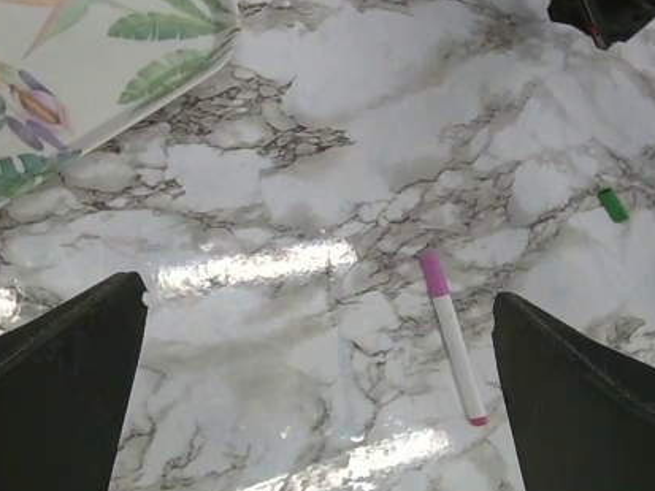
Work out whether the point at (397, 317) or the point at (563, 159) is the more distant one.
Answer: The point at (563, 159).
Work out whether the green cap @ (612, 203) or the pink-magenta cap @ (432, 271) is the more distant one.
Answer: The green cap.
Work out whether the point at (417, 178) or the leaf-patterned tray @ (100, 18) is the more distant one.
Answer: The point at (417, 178).
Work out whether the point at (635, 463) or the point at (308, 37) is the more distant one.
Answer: The point at (308, 37).
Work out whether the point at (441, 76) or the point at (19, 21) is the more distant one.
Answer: The point at (441, 76).
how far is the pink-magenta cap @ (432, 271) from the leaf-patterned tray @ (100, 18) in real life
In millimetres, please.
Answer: 258 millimetres.
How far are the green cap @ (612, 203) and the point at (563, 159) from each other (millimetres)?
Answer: 59 millimetres.
